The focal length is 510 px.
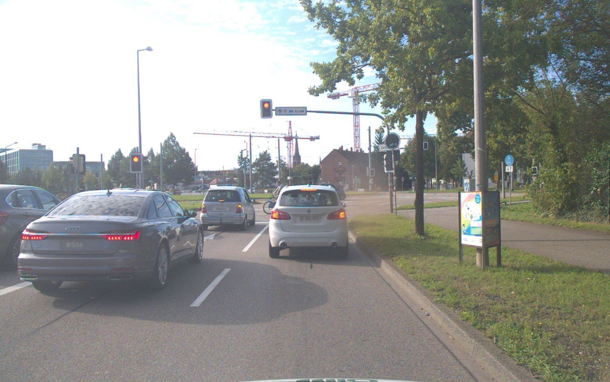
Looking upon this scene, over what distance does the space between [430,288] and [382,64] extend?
15.9 feet

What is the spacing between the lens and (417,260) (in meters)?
9.51

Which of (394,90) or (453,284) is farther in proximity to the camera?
(394,90)

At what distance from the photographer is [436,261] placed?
9435 mm

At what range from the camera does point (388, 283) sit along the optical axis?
8.28m

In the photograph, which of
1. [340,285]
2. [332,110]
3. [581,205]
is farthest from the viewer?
[332,110]

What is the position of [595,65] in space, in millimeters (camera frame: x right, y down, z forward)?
(6777, -2752, 12159)

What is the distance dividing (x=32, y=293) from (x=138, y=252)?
1404 millimetres

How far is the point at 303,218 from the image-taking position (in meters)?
11.0

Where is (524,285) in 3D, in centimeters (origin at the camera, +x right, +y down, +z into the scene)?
(287, 124, 686)

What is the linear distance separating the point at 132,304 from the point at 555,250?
8.09 metres

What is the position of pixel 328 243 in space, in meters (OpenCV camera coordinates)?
(0.39, 1.12, 10.85)

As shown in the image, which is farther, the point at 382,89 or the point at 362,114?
the point at 362,114

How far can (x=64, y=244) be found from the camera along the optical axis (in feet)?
22.3

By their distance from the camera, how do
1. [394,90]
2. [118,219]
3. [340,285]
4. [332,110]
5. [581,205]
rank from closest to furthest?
[118,219]
[340,285]
[394,90]
[581,205]
[332,110]

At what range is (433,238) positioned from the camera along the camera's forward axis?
1306cm

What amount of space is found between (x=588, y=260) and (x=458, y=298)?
4.00 metres

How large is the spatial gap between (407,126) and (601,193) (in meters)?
5.64

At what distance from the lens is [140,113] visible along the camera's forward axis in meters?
31.6

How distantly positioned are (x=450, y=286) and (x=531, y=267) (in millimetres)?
2129

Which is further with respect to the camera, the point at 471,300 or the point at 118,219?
the point at 118,219

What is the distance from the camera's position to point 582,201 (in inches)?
592

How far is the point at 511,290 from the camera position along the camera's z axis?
6632 mm
